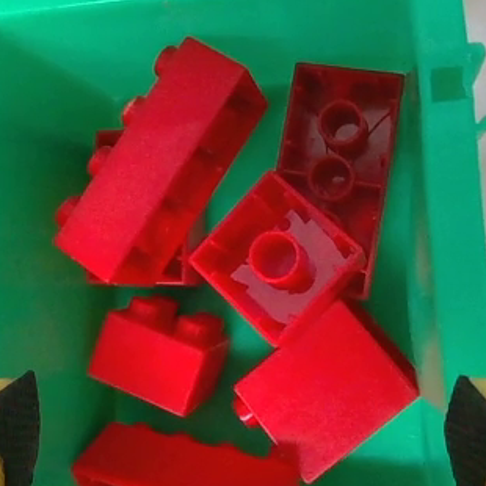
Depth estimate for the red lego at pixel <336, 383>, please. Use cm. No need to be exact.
Somewhere near 16 centimetres.
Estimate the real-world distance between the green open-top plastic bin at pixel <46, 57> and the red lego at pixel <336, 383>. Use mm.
Somewhere around 116 millimetres.
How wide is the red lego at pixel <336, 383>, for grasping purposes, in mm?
Probably around 40 millimetres.
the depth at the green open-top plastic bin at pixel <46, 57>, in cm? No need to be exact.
That's 17 centimetres.
